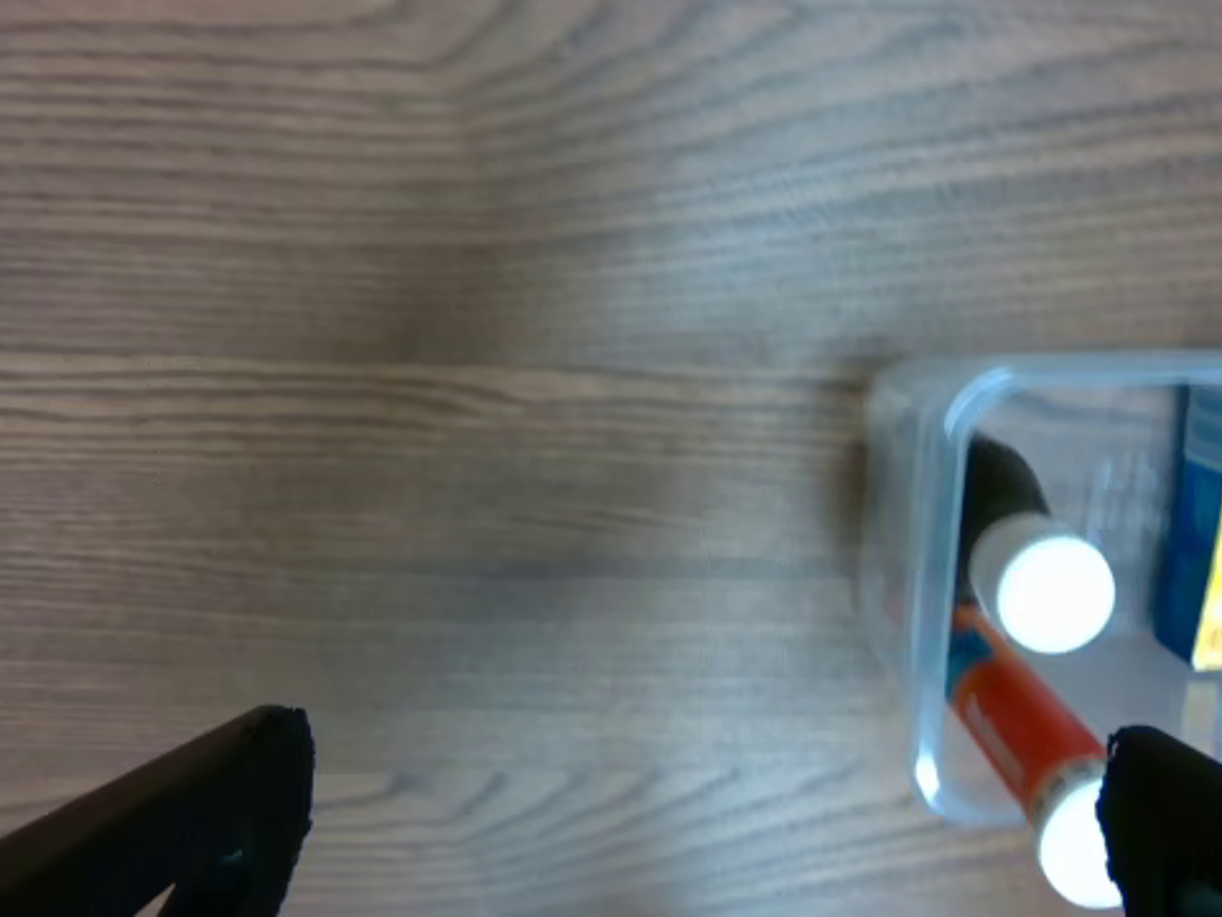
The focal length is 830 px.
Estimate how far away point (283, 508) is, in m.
0.29
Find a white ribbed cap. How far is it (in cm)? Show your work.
Pixel: (1042, 574)
Edge pixels: (989, 528), (1097, 636)
Size in the image = √((1097 - 989)² + (636 - 528)²) = 153 px
True size ≈ 3.7 cm
Depth = focal length × true size / size in the image = 830 × 3.7 / 153 = 20.1 cm
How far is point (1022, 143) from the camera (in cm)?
28.7
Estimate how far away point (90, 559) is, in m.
0.29
